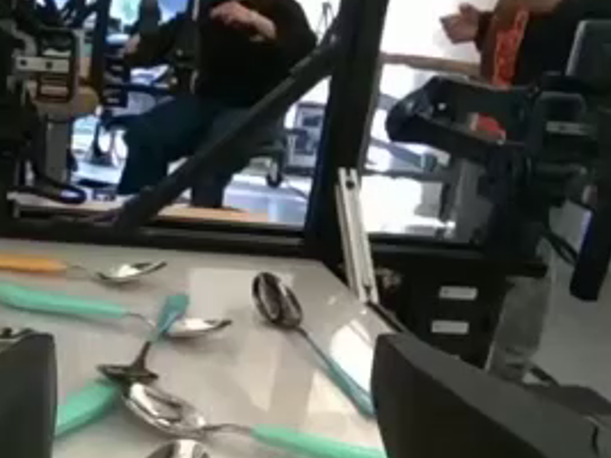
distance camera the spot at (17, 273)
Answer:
614 mm from the camera.
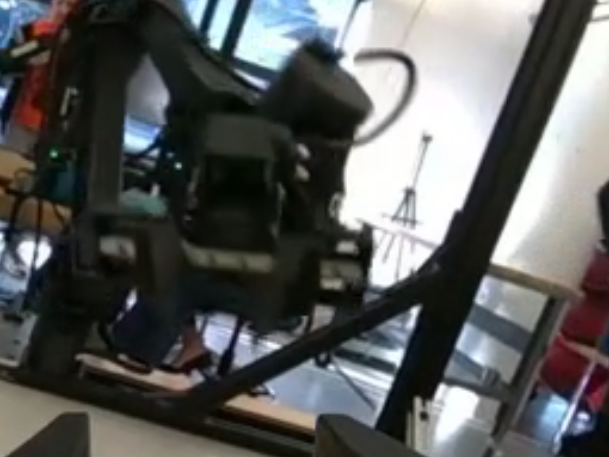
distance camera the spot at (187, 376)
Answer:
862 mm from the camera.
